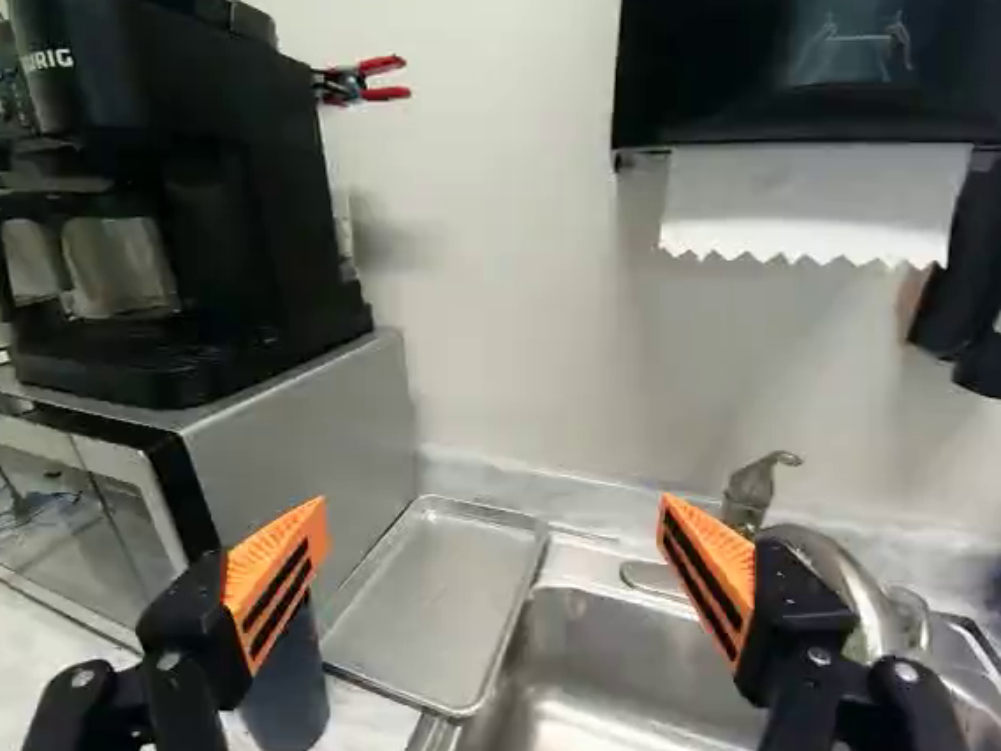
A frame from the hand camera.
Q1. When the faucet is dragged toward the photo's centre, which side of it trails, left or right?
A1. right

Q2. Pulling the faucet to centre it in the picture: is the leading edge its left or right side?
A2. left

